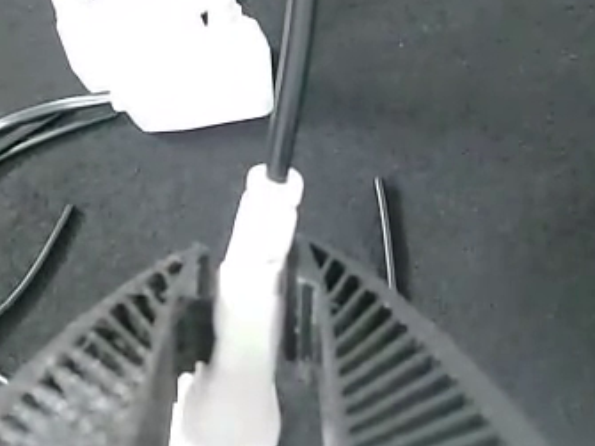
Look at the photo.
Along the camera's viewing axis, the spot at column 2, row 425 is 3.6 inches out.
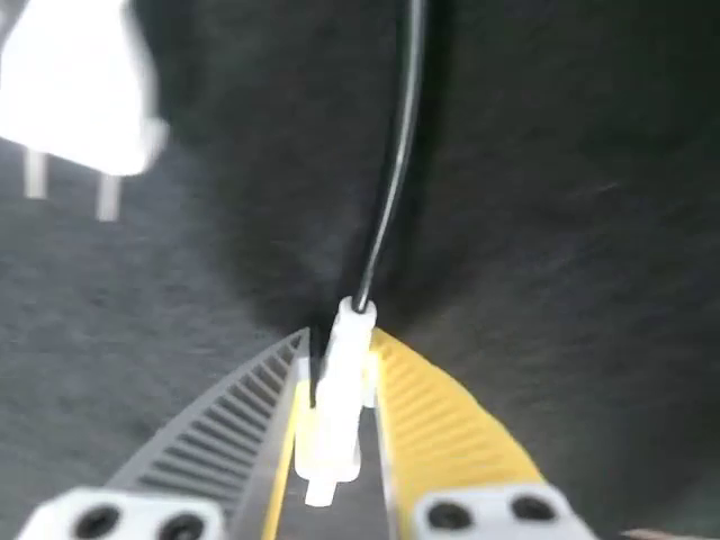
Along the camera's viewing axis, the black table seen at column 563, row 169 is 4.0 inches out.
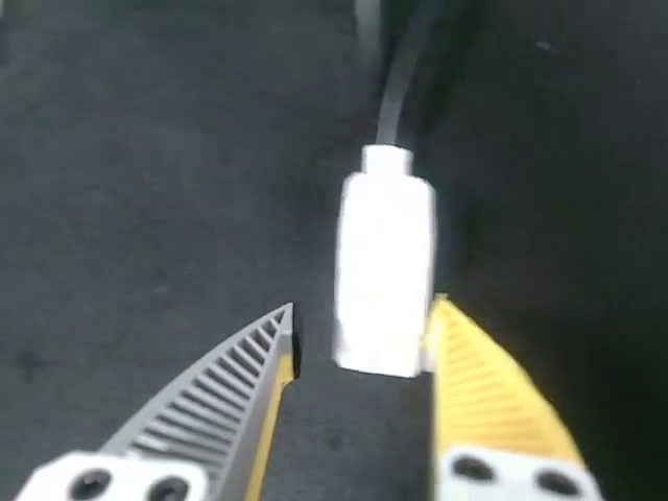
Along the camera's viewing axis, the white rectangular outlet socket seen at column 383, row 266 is 4.7 inches out.
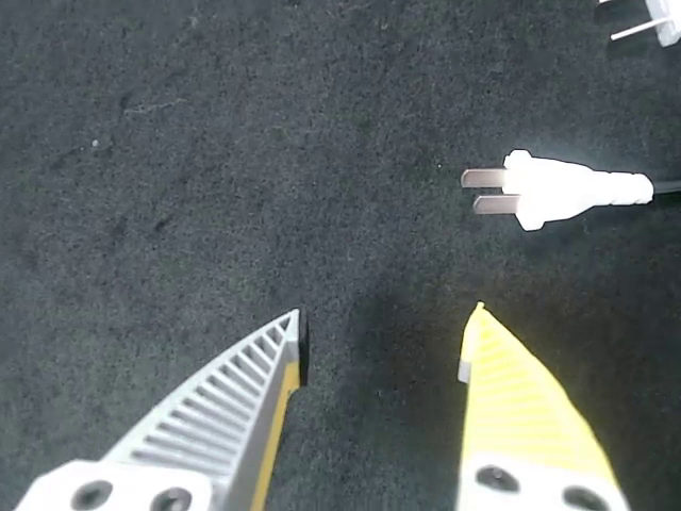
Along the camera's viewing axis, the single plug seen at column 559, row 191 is 5.3 inches out.
